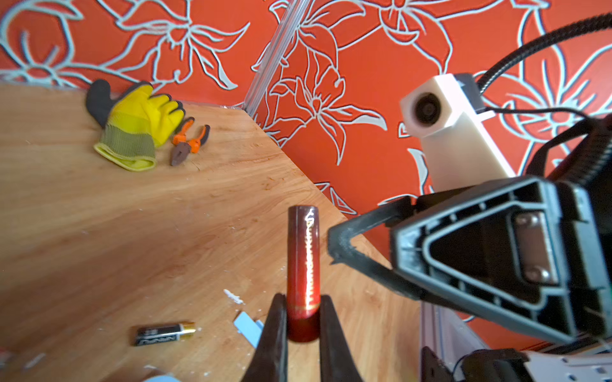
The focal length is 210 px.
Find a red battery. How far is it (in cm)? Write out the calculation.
Pixel: (302, 261)
Endpoints: (287, 274), (320, 274)
Apparent size = 320 - 287 = 33 px
Real size ≈ 1.3 cm
Depth = focal length * real size / apparent size = 210 * 1.3 / 33 = 8.3 cm
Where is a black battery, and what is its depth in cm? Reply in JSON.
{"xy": [163, 333], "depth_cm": 20.3}
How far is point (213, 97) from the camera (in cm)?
62.8
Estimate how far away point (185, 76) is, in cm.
52.6
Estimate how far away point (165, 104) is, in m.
0.434
